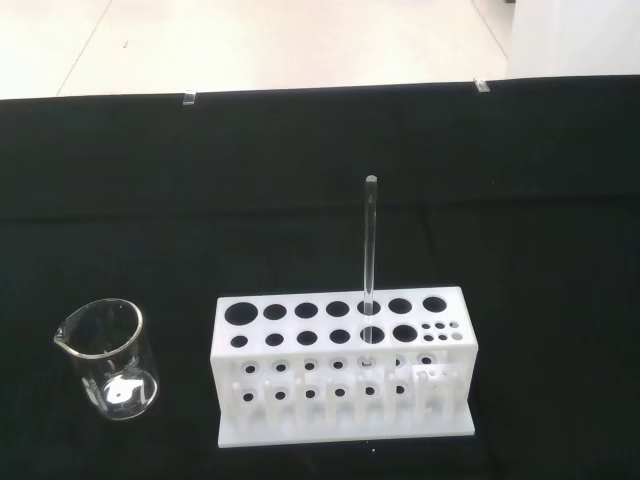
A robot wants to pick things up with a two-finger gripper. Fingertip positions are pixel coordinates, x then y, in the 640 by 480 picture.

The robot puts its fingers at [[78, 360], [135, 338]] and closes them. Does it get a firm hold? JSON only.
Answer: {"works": false, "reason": "too_narrow"}

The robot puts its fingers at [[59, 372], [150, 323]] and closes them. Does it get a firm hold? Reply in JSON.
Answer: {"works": true}

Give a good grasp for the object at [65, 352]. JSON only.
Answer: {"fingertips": [[54, 370], [156, 329]]}

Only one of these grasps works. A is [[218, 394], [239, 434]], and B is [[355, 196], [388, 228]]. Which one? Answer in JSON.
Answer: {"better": "B", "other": "misses"}

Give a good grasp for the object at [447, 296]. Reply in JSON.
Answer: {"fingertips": [[361, 227], [362, 197]]}

